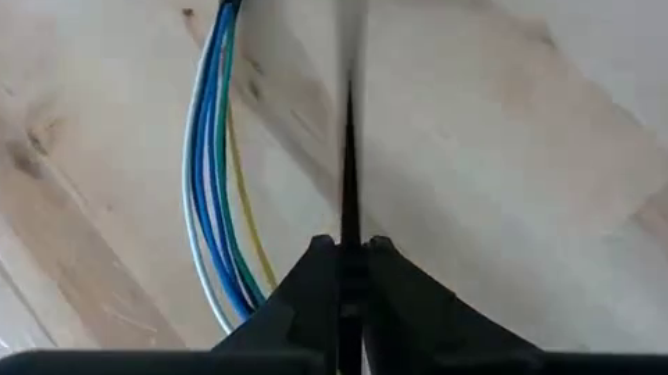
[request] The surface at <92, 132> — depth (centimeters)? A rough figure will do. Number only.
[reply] 19
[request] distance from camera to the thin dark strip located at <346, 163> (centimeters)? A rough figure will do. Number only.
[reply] 17
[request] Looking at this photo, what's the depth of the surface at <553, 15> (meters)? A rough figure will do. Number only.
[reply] 0.17
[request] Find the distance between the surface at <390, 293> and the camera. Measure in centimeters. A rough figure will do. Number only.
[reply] 8
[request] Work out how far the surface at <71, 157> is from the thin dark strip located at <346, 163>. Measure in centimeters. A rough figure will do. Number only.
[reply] 12
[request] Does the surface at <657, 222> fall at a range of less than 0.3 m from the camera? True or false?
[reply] True
